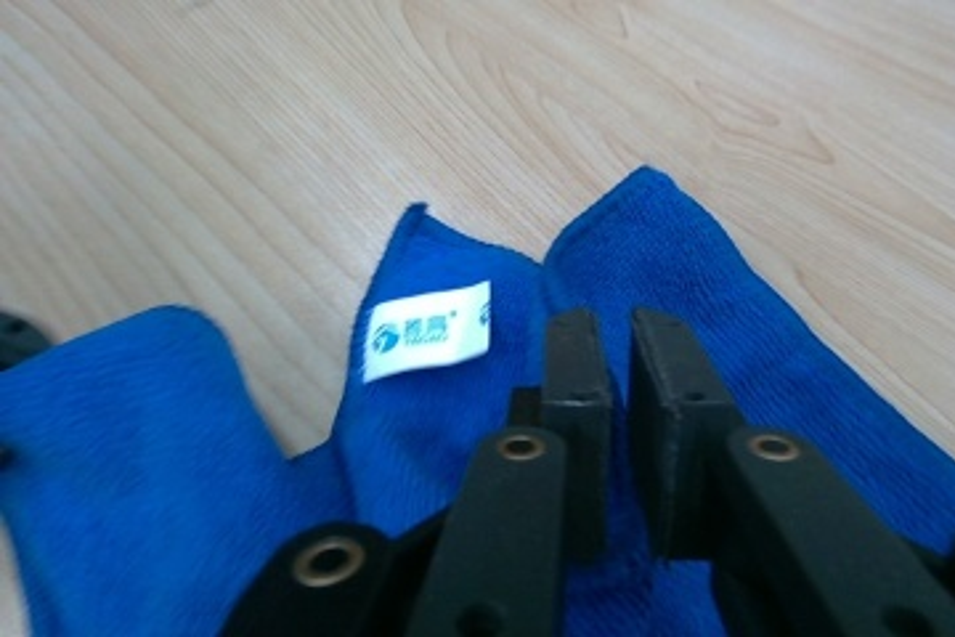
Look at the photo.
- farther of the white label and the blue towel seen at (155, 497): the white label
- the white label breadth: 3.2cm
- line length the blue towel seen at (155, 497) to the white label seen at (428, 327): 6.5cm
